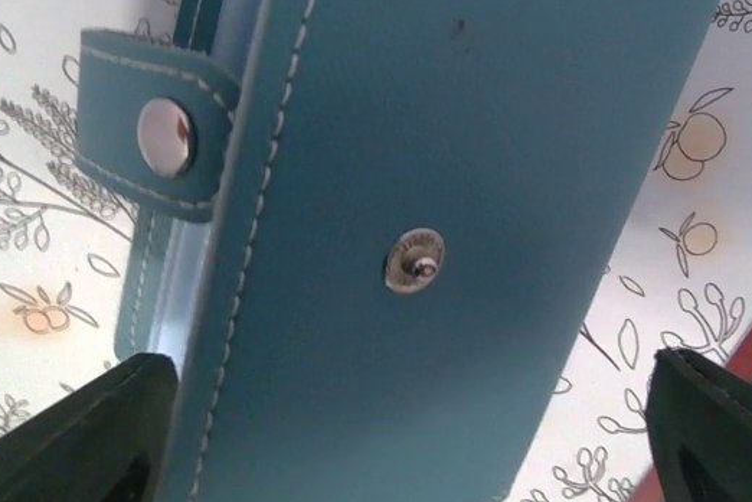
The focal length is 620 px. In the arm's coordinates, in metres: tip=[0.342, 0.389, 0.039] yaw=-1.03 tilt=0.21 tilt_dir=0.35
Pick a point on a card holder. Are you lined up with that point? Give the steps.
Card holder: pixel (442, 144)
Spot straight below the gripper: (420, 385)
Gap right in the picture: about 0.003 m
Gap up in the picture: about 0.040 m
Picture right, in the arm's axes = (cos(yaw), sin(yaw)) = (cos(-1.03), sin(-1.03)) = (0.515, -0.857)
Picture up, in the arm's axes = (-sin(yaw), cos(yaw)) = (0.857, 0.515)
Move = gap right * picture right + gap up * picture up = 0.003 * (0.515, -0.857) + 0.040 * (0.857, 0.515) = (0.036, 0.018) m
Target = tip + move = (0.342, 0.389) + (0.036, 0.018) = (0.378, 0.407) m
Distance to move = sqrt(0.036^2 + 0.018^2) = 0.040 m
Lined up (within 0.02 m)? 0.040 >= 0.02, so no
